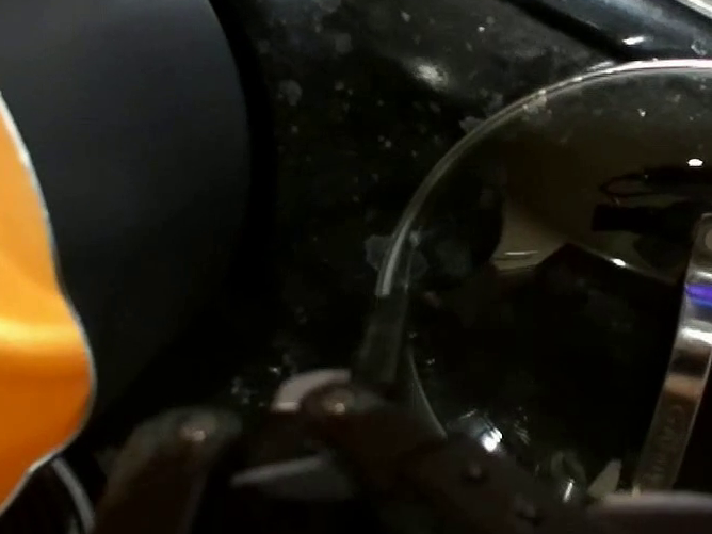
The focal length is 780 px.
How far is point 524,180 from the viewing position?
0.932 ft

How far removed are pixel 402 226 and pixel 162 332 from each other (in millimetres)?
90

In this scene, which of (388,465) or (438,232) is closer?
(388,465)

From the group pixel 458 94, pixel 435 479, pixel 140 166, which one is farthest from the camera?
pixel 458 94

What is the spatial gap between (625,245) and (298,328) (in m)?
0.145

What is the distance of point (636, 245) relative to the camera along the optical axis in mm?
292

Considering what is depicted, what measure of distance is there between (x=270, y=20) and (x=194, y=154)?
77 millimetres

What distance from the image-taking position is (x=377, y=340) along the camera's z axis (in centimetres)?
13.6

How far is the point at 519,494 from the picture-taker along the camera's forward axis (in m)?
0.088

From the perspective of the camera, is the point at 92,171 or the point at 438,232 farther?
the point at 438,232

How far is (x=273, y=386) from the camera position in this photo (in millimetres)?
367

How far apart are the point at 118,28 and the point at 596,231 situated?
0.179 m

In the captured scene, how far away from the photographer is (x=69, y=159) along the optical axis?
196mm

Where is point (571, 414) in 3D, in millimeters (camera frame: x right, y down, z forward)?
(93, 64, 332)

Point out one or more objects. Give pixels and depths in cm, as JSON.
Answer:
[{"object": "pot", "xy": [157, 66], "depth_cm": 23.7}, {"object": "lid", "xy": [550, 171], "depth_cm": 28.0}]

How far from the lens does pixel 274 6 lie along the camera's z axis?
0.298 metres

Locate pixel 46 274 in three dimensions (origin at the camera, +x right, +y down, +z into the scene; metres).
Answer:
(-0.132, 0.003, 0.364)

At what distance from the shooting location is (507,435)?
34.5 cm
